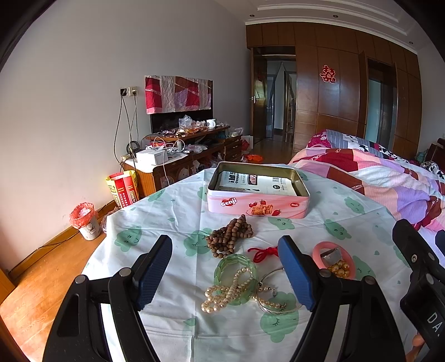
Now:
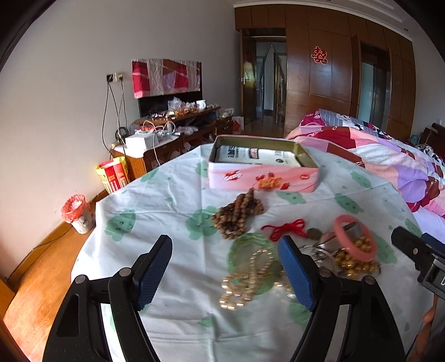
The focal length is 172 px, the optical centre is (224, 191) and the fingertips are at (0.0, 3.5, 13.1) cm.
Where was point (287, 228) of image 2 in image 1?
[270, 252]
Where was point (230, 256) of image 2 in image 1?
[217, 272]
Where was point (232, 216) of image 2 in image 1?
[223, 238]
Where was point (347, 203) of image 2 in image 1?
[335, 230]
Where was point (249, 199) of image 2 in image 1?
[240, 224]
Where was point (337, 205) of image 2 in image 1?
[325, 231]
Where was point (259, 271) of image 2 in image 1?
[238, 285]
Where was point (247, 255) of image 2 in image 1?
[232, 272]
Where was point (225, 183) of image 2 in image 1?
[222, 208]
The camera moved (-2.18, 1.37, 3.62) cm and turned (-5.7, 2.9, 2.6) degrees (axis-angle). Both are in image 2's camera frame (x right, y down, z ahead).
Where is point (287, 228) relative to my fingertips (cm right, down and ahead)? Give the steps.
Match in image 1: (270, 252)
Lens distortion: small
Without the rotation = (270, 252) rotated by (5.7, -2.9, -2.6) degrees = (262, 231)
Parallax in x = 262 − 287 = -25 px
Pixels from centre = 262 − 224 = 38 px
Depth = (focal length × move right − pixels from centre × move ahead) / parallax = (172 × (-2.18) − 38 × 3.62) / (-25) = (-374.96 − 137.56) / (-25) = -512.52 / (-25) = 20.5 cm
Right of the camera ≈ 8.0 cm
Down from the camera ≈ 4.6 cm
Offset = (right, down, depth) − fingertips = (8.0, 4.6, 20.5) − (0.0, 3.5, 13.1) = (8.0, 1.1, 7.4) cm
If I closed now, would that point be between the fingertips? no
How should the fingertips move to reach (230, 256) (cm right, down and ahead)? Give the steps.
Match in image 1: (217, 272)
Lens distortion: too large to triangulate
Depth by eye ≈ 16.9 cm
Right of the camera ≈ 0.7 cm
Down from the camera ≈ 6.7 cm
Offset = (right, down, depth) − fingertips = (0.7, 6.7, 16.9) − (0.0, 3.5, 13.1) = (0.7, 3.2, 3.8) cm
If I closed now, would that point be between the fingertips? no
